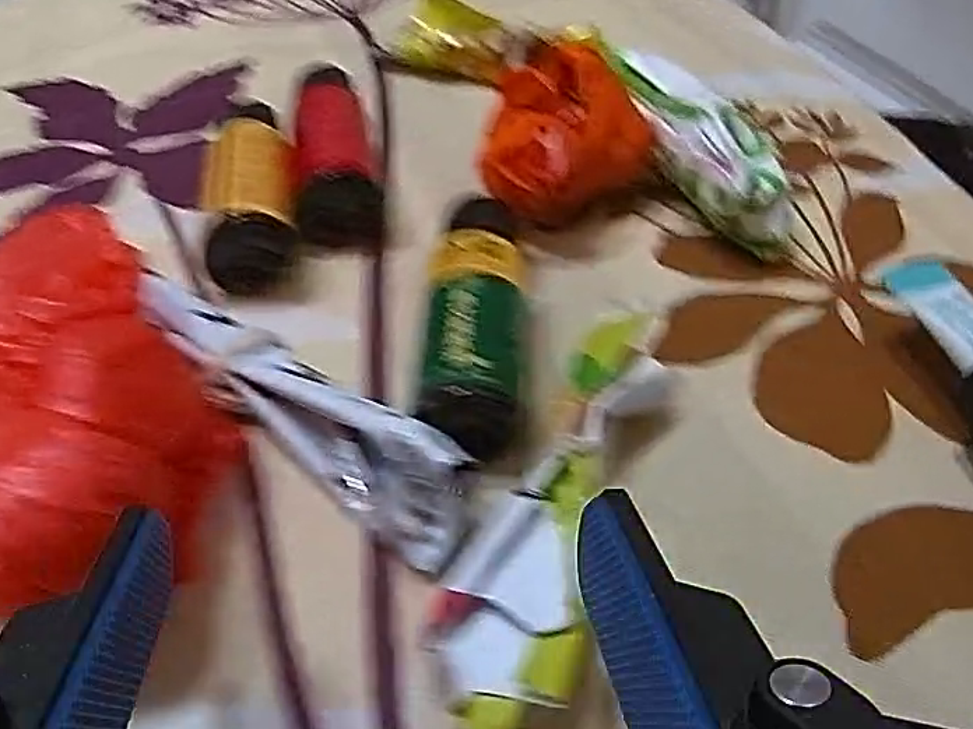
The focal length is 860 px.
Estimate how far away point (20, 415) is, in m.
0.131
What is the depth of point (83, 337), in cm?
14.4
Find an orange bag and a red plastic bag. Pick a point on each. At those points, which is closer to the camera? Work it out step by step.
Orange bag: pixel (566, 140), depth ≈ 20.8 cm
Red plastic bag: pixel (92, 418), depth ≈ 13.1 cm
Depths: 13.1 < 20.8
Closer: red plastic bag
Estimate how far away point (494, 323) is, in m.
0.173
